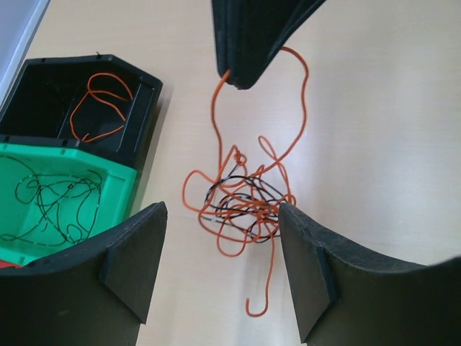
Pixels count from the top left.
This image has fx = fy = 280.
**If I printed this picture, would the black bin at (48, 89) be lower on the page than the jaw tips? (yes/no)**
no

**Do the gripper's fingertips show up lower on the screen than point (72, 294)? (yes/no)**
no

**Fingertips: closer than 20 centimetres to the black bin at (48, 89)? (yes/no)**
no

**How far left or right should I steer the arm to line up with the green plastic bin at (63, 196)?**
left: 21 centimetres

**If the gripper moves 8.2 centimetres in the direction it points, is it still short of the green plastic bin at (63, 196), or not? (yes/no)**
yes

